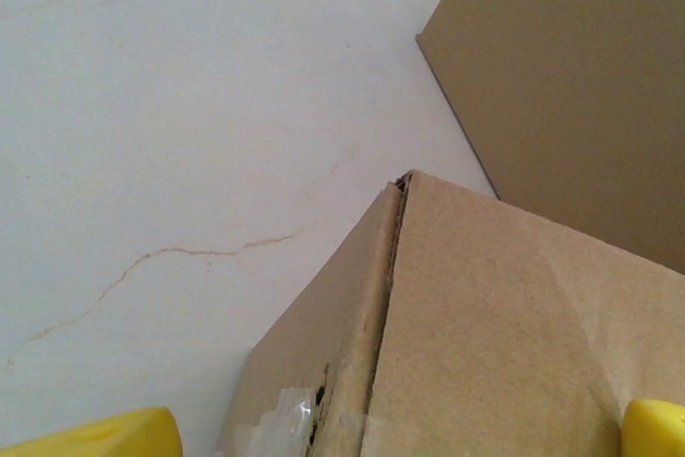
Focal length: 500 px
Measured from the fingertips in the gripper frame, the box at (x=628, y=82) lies 11.1 cm to the right, 4.0 cm up and 17.7 cm forward.
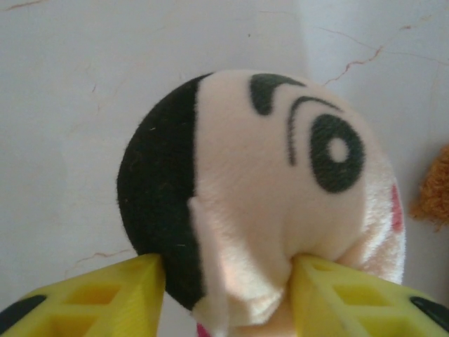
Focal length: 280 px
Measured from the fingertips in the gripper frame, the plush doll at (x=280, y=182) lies 1.6 cm to the right, 3.2 cm up and 0.2 cm forward.
